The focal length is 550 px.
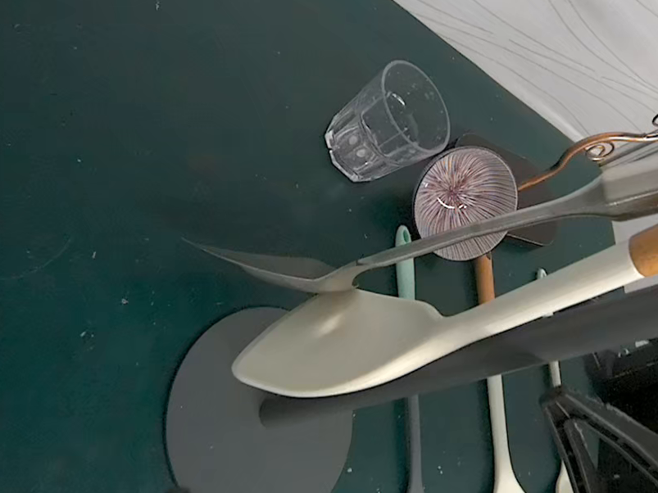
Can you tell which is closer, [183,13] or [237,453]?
[237,453]

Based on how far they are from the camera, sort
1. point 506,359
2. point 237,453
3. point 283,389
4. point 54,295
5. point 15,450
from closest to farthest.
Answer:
point 506,359, point 283,389, point 15,450, point 54,295, point 237,453

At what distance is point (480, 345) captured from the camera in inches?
10.06

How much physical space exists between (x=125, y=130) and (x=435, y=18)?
0.438 meters

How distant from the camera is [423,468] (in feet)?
1.561

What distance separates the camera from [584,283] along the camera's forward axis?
200 millimetres

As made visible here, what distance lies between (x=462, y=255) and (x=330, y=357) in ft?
0.962

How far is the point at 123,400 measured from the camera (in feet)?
1.184

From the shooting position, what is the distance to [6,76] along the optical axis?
0.375m

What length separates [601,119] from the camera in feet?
2.765

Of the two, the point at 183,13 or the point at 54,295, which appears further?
the point at 183,13

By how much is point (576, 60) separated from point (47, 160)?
2.181 ft

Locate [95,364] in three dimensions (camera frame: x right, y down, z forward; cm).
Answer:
(-12.4, 6.1, 35.8)

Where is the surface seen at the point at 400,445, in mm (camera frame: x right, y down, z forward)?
(63, 154, 469)

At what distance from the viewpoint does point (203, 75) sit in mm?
458

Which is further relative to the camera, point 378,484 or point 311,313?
point 378,484

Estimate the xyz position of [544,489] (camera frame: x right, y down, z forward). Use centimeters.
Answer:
(22.8, 24.1, 56.0)

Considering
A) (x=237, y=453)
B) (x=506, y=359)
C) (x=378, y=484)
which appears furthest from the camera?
(x=378, y=484)

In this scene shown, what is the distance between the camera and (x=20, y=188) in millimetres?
363

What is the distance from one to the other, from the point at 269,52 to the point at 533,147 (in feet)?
1.446

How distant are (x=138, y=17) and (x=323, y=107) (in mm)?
161

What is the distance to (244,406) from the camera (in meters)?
0.398

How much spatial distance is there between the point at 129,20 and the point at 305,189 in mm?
168
